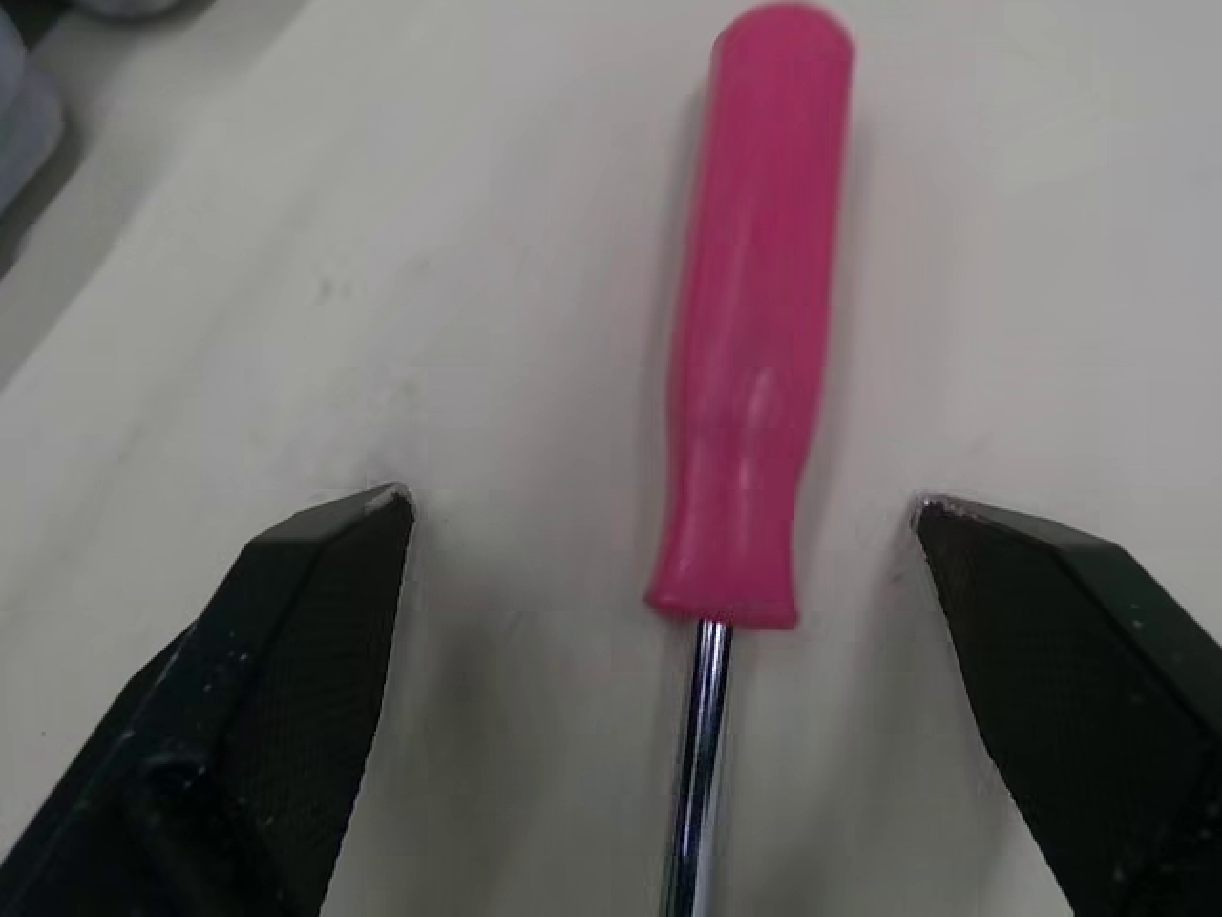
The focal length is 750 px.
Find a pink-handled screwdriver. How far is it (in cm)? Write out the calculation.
Pixel: (755, 325)
Opposite edges: (670, 453), (801, 467)
Size in pixels = sqrt((801 - 670)**2 + (467 - 453)**2) = 132 px
True size ~ 1.7 cm
Distance = focal length * true size / size in pixels = 750 * 1.7 / 132 = 9.7 cm
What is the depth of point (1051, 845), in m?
0.073
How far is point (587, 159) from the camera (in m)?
0.117
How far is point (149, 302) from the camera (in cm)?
11.1
